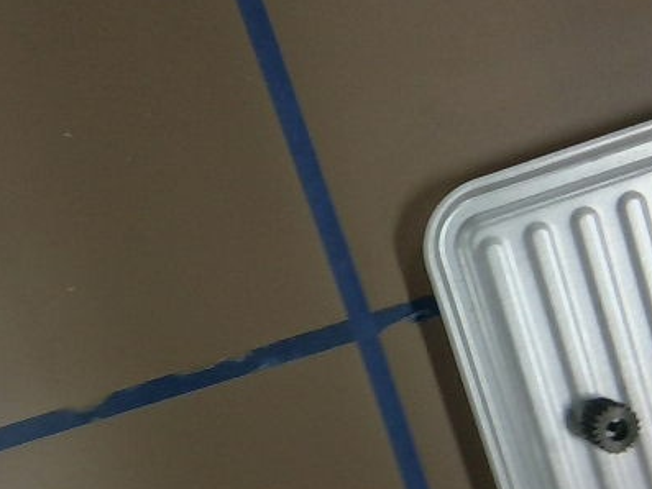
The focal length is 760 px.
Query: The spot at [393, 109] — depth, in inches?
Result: It's about 12.6 in away.
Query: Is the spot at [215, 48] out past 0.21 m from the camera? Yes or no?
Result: yes
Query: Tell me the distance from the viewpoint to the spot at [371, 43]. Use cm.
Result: Around 31.7 cm.
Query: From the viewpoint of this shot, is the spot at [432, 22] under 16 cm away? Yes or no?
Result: no
